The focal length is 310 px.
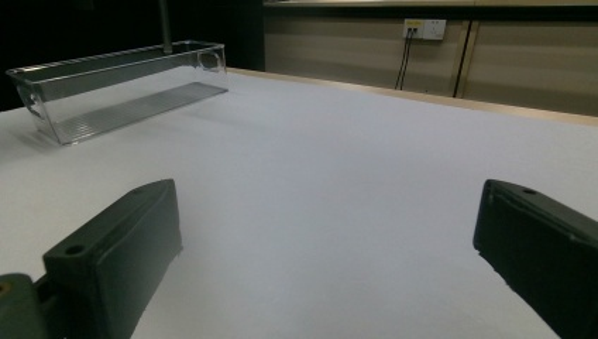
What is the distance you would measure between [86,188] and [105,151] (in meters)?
0.08

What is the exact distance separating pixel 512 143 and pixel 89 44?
1040 millimetres

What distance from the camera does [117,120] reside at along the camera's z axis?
382mm

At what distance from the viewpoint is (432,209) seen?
0.23 metres

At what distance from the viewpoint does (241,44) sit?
1358 mm

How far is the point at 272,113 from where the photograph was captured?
0.41m

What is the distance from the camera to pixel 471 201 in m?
0.23

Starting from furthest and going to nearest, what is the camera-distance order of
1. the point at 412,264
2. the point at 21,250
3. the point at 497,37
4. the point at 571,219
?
the point at 497,37, the point at 21,250, the point at 412,264, the point at 571,219

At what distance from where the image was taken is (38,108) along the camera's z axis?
1.092ft

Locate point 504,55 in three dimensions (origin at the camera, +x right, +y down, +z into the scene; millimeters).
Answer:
(880, -485, 1301)

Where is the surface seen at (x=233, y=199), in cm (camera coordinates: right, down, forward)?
(-5.3, 2.5, 24.9)

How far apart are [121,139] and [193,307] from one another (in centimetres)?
27.2

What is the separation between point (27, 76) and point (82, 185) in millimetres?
205

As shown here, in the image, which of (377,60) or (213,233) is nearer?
(213,233)

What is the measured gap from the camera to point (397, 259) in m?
0.19

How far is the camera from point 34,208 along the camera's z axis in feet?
0.82

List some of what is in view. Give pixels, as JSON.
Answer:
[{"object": "long clear tray", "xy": [43, 112]}]

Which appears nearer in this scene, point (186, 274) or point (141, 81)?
point (186, 274)
